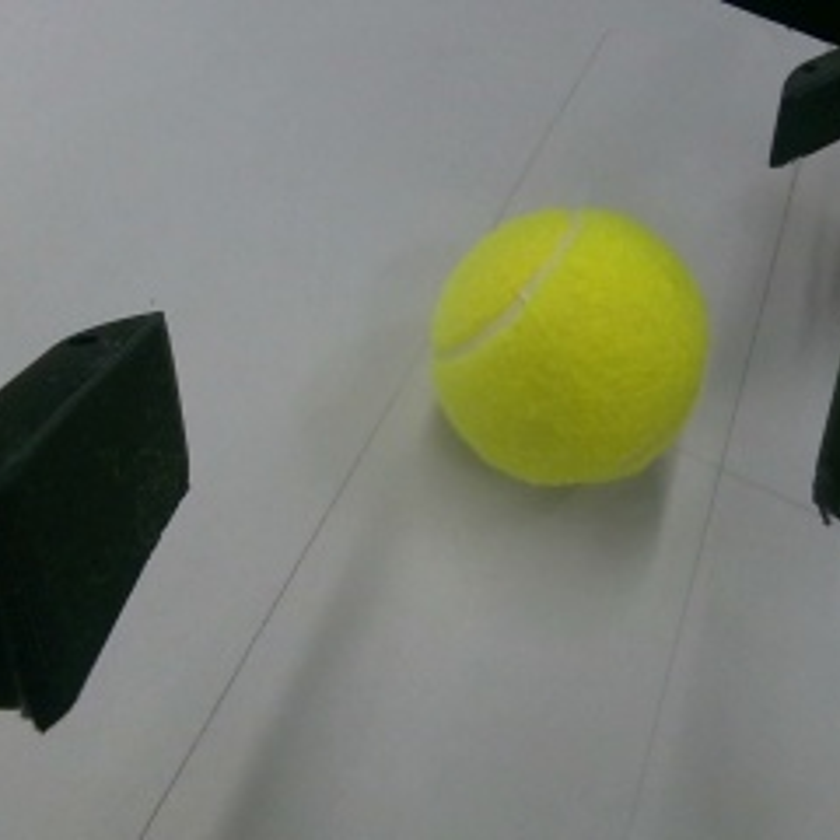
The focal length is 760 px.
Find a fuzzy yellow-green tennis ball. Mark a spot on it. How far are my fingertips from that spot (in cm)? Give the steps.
Where the fingertips would meet: pixel (488, 387), depth ≈ 10.8 cm
Fuzzy yellow-green tennis ball: pixel (572, 316), depth ≈ 15.7 cm
Ahead = object depth − fingertip depth = 15.7 − 10.8 = 4.9 cm
Right of the fingertips ≈ 2.0 cm
Down from the fingertips ≈ -1.7 cm
Distance = √(ahead² + right² + down²) = √(4.9² + 2.0² + (-1.7)²) = 5.6 cm
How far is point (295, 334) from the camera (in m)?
0.216
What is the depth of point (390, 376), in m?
0.214
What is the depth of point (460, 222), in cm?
25.2
